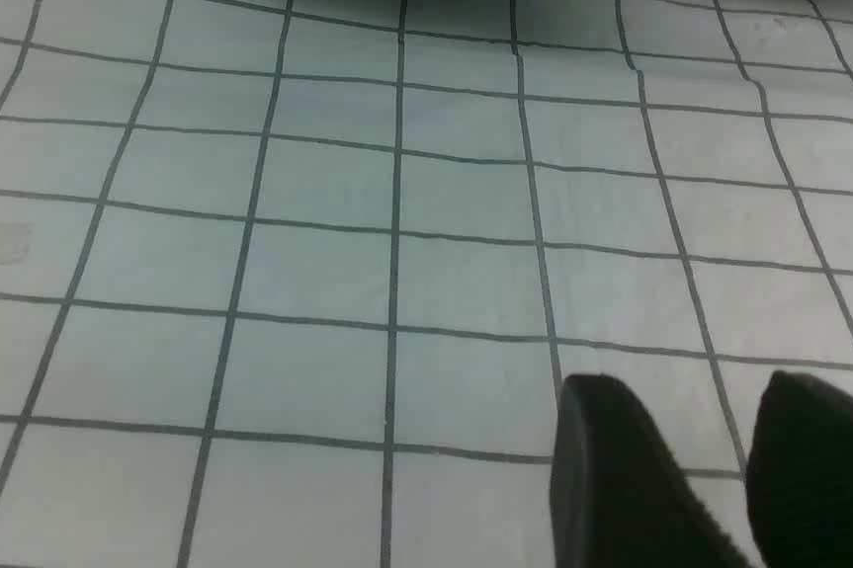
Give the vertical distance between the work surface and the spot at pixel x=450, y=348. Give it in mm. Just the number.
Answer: 0
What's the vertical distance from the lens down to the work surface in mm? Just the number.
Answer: 197
